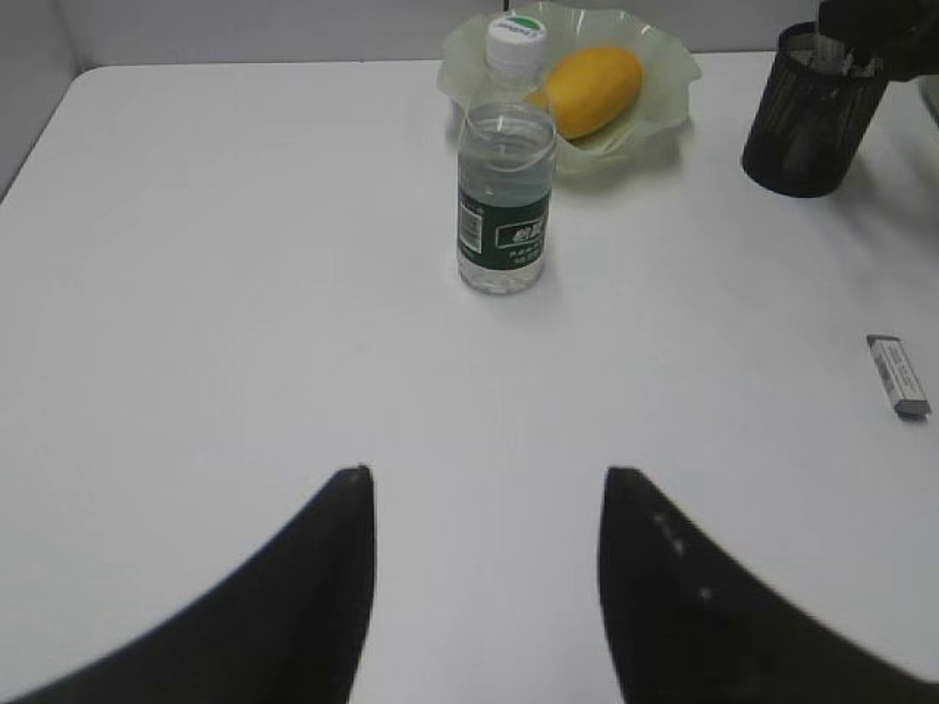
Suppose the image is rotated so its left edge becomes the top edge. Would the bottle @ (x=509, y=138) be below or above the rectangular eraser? above
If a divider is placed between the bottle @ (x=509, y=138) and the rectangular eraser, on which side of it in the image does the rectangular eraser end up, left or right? right
